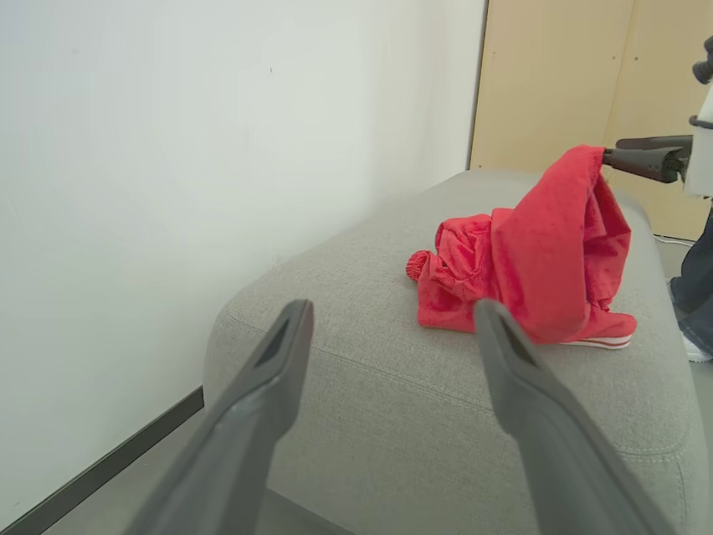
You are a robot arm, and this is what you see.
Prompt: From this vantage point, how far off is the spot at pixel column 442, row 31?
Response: about 51.4 inches

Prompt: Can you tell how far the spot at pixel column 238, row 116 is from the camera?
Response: about 28.0 inches

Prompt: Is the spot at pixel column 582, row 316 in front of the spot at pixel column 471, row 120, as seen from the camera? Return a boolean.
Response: true

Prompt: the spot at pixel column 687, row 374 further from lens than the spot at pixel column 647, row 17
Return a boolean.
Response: false

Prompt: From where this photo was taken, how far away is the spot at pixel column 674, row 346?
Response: about 15.6 inches

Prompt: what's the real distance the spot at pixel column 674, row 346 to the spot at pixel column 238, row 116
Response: about 27.7 inches

